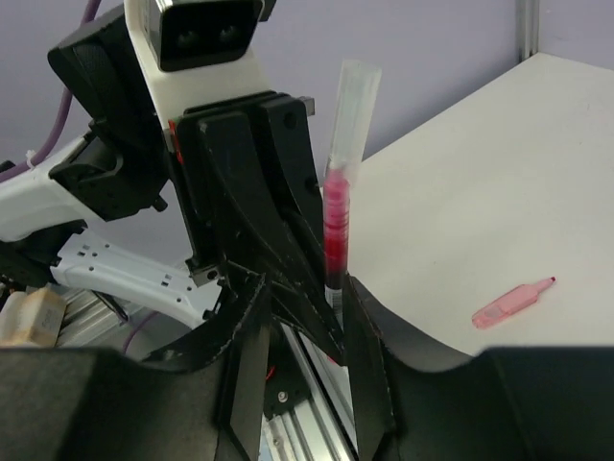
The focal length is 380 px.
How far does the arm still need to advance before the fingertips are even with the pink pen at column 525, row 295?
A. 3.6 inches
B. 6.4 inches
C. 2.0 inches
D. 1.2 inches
B. 6.4 inches
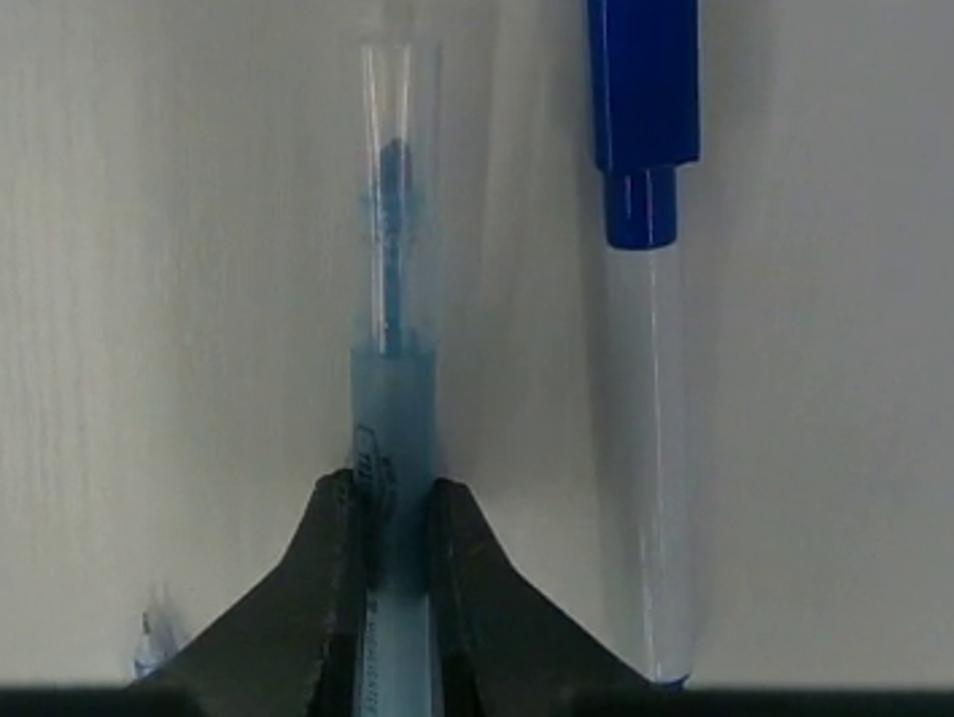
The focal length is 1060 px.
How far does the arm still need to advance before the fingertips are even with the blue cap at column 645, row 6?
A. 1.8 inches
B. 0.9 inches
B. 0.9 inches
